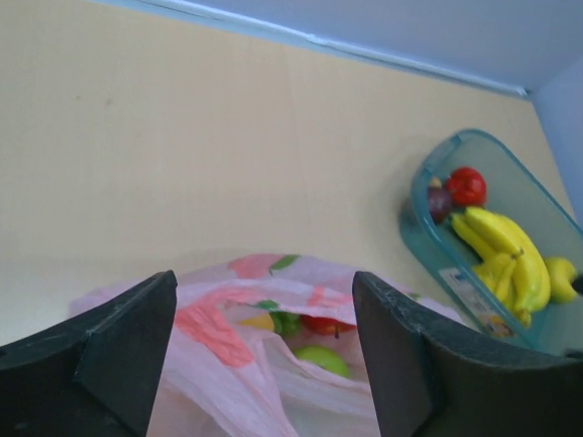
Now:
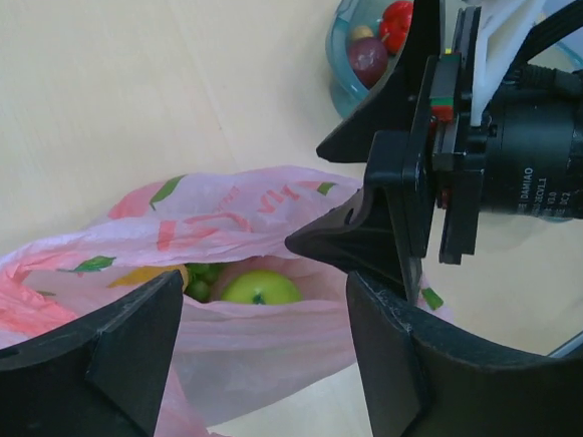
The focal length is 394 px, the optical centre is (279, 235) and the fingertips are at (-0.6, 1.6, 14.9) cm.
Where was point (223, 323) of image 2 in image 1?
[307, 380]
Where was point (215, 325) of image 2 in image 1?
[302, 380]
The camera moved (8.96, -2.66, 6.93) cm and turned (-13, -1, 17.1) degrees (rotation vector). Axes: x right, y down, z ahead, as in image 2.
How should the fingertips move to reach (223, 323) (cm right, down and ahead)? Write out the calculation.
In image 1: (307, 380)
Lens distortion: small
Corrected for the turn = (307, 380) rotated by (13, 1, -17.1) degrees = (339, 272)
Disparity in x = 339 - 223 = 116 px
Pixels from centre = 339 - 279 = 60 px
Depth = (focal length · move right - pixels from centre · move ahead) / disparity = (394 · 8.96 - 60 · 6.93) / 116 = (3530.24 - 415.8) / 116 = 3114.44 / 116 = 26.8 cm
Right of the camera = (x - centre x) · depth / focal length = (223 - 279) · 26.8 / 394 = -3.8 cm
Down from the camera = (y - centre y) · depth / focal length = (323 - 235) · 26.8 / 394 = 6.0 cm
Offset = (right, down, depth) - fingertips = (-3.8, 6.0, 26.8) - (-0.6, 1.6, 14.9) = (-3.2, 4.4, 11.9) cm
Between the fingers? no
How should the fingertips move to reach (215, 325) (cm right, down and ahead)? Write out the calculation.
In image 1: (302, 380)
Lens distortion: small
Corrected for the turn = (302, 380) rotated by (13, 1, -17.1) degrees = (334, 273)
Disparity in x = 334 - 215 = 119 px
Pixels from centre = 334 - 279 = 55 px
Depth = (focal length · move right - pixels from centre · move ahead) / disparity = (394 · 8.96 - 55 · 6.93) / 119 = (3530.24 - 381.15) / 119 = 3149.09 / 119 = 26.5 cm
Right of the camera = (x - centre x) · depth / focal length = (215 - 279) · 26.5 / 394 = -4.3 cm
Down from the camera = (y - centre y) · depth / focal length = (325 - 235) · 26.5 / 394 = 6.1 cm
Offset = (right, down, depth) - fingertips = (-4.3, 6.1, 26.5) - (-0.6, 1.6, 14.9) = (-3.7, 4.5, 11.6) cm
Between the fingers? no
